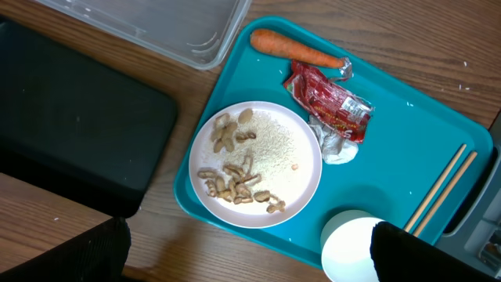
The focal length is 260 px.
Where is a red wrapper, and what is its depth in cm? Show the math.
Pixel: (329, 102)
Edges: (292, 76), (366, 128)
Span in the image = sqrt((366 - 292)**2 + (128 - 76)**2) = 90 px
Real span ~ 12.2 cm
Depth = focal length * real span / span in the image = 260 * 12.2 / 90 = 35.2 cm
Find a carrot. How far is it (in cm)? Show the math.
Pixel: (270, 42)
Edges: (250, 35), (332, 67)
Span in the image = sqrt((332 - 250)**2 + (67 - 35)**2) = 88 px
Real span ~ 11.6 cm
Depth = focal length * real span / span in the image = 260 * 11.6 / 88 = 34.3 cm
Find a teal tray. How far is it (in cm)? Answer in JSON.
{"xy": [418, 131], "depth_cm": 37.7}
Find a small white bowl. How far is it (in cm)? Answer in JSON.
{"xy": [347, 232], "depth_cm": 39.6}
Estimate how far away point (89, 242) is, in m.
0.073
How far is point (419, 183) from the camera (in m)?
0.394
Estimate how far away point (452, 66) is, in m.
0.360
